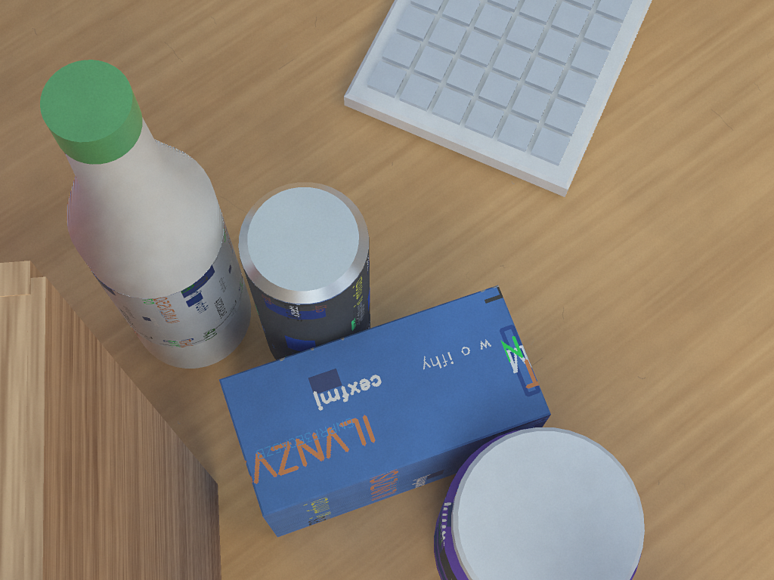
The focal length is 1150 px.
The depth of the box at (382, 409) is 0.498 metres.
The camera sees the surface at (546, 483) at a depth of 0.469 metres.
The image puts the surface at (552, 131) at a depth of 0.609 metres.
The can at (307, 266) has a depth from the camera of 0.460 metres.
Out of the bottle at (146, 220) and the surface at (386, 436), closest to the camera is the bottle at (146, 220).
The distance between the lens and the surface at (128, 291) is 0.469 metres.
The range from the camera to the surface at (473, 460) is 0.489 metres.
Along the camera's viewing axis, the surface at (155, 230) is 0.434 metres out.
